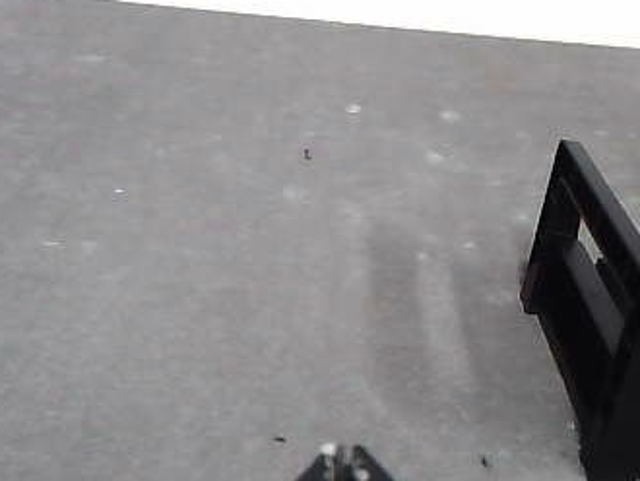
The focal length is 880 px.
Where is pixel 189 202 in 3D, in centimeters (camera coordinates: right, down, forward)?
(-6.7, -1.9, 45.2)

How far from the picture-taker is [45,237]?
16.12 inches

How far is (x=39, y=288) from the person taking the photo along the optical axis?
14.73 inches

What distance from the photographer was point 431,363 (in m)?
0.351

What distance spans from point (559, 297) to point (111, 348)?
0.607 feet

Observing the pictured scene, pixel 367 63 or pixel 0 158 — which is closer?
pixel 0 158

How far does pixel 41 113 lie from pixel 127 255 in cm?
17.2

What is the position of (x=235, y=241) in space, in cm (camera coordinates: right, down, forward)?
(-4.0, 0.1, 42.3)

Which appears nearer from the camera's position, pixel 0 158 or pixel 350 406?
pixel 350 406

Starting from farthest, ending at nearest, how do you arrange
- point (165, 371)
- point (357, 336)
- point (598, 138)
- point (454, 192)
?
point (598, 138), point (454, 192), point (357, 336), point (165, 371)

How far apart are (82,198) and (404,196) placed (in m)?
0.168

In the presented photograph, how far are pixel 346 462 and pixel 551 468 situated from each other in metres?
0.205

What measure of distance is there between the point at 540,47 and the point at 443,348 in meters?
0.450

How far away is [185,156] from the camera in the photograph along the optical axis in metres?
0.501

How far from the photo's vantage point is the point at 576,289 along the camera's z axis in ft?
1.137

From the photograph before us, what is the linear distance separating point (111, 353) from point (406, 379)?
11.5 centimetres

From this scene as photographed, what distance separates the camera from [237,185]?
47.5 cm

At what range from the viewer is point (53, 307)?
362mm

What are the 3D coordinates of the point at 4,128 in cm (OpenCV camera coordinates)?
(-17.8, -6.2, 51.0)

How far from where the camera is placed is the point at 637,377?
0.280 metres

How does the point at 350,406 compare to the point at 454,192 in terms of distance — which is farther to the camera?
the point at 454,192

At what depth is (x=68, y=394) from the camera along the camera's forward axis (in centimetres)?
31.7

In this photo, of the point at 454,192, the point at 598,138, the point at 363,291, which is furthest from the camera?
the point at 598,138
